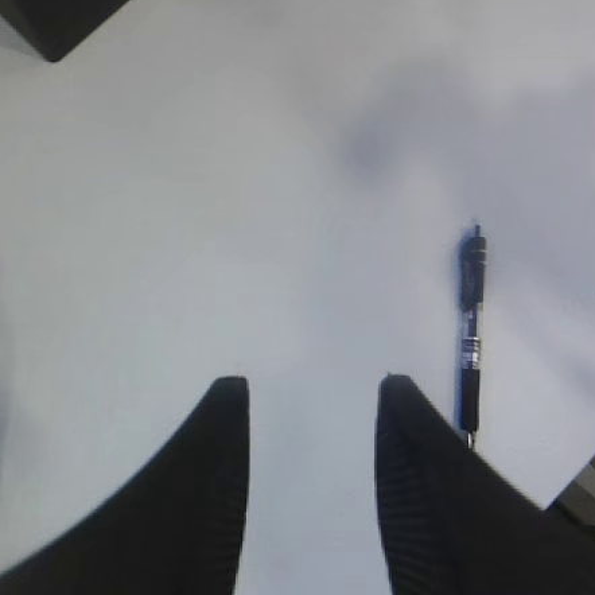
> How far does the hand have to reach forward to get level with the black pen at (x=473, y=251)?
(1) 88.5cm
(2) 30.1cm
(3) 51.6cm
2
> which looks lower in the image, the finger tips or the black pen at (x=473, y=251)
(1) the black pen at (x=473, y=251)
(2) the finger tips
2
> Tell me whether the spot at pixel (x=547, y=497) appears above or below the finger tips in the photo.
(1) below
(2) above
1
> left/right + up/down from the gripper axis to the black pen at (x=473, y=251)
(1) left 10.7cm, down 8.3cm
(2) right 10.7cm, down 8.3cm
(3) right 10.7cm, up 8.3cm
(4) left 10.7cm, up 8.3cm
2
